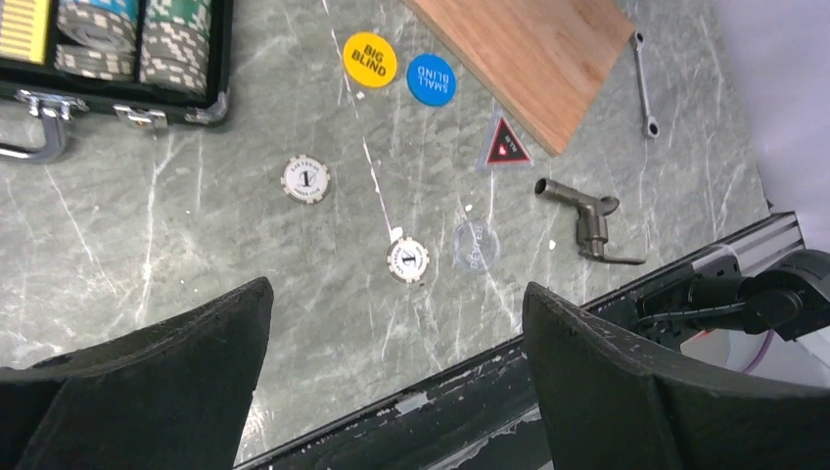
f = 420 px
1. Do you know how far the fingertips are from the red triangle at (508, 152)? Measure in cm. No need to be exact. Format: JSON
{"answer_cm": 32}
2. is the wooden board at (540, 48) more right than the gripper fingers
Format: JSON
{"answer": true}
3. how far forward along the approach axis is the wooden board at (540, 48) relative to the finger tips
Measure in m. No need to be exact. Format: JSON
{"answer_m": 0.36}
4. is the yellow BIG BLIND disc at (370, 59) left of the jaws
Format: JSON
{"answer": true}
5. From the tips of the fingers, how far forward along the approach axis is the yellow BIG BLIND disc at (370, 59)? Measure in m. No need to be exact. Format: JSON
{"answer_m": 0.28}
